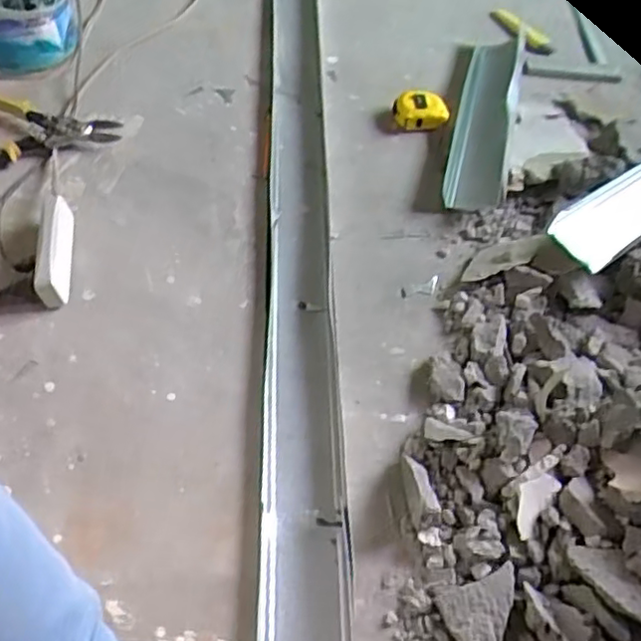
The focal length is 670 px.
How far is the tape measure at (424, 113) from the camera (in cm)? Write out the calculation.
Edge pixels: (391, 111), (449, 111)
Physical size ~ 8.8 cm
Apparent size = 449 - 391 = 58 px
Depth = focal length * physical size / apparent size = 670 * 8.8 / 58 = 101.7 cm
